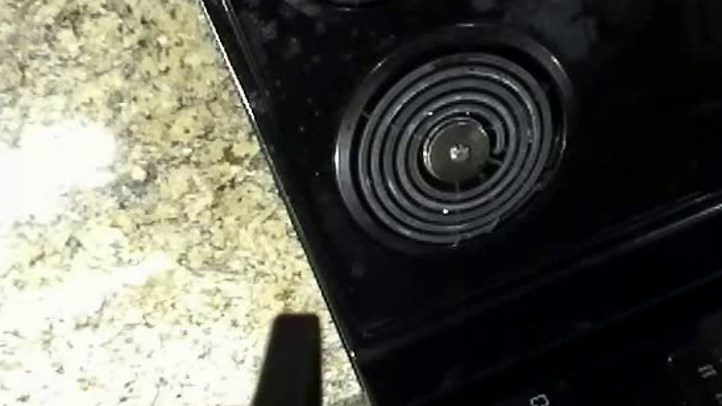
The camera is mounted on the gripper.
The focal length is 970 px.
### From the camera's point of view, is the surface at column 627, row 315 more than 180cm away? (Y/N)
N

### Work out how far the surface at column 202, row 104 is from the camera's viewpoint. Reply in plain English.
The surface at column 202, row 104 lies at roughly 85cm from the camera.

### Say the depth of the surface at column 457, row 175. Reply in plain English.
The camera's distance to the surface at column 457, row 175 comes out to 90cm.

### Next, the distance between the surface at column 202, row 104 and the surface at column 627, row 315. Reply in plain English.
distance from the surface at column 202, row 104 to the surface at column 627, row 315 is roughly 45cm

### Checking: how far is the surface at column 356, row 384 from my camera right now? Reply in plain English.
In camera coordinates, the surface at column 356, row 384 has a depth of 103cm.

